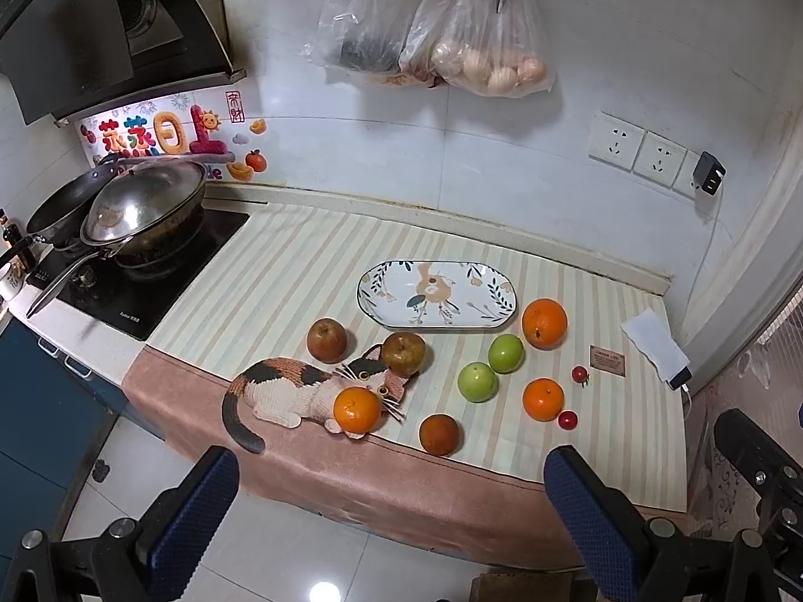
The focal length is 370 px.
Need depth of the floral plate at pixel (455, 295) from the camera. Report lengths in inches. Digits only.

26.0

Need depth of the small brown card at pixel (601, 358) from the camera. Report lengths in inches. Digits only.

23.2

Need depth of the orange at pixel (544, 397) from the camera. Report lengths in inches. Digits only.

19.6

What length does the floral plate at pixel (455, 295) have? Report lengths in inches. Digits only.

11.1

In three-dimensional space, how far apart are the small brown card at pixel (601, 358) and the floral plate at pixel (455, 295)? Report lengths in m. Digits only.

0.290

